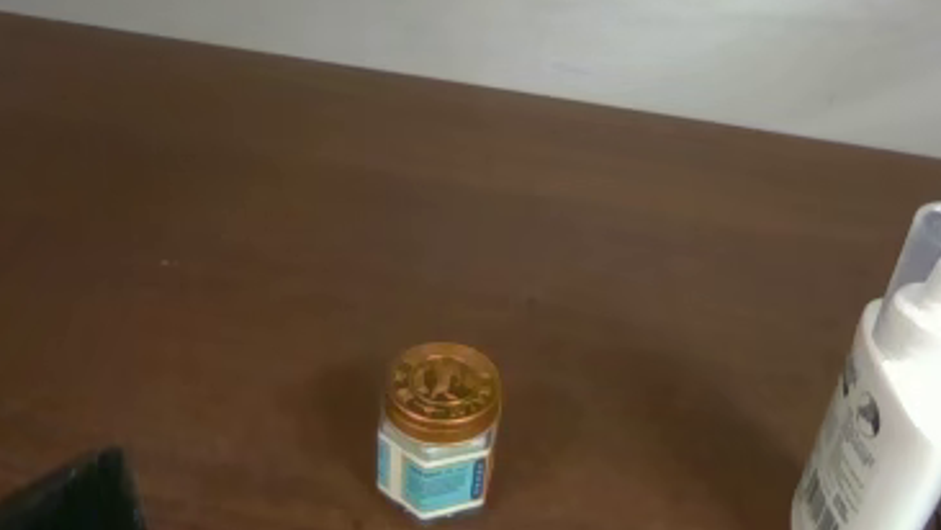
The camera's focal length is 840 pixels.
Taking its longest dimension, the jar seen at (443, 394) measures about 6.0 centimetres.
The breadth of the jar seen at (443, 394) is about 3.8 centimetres.
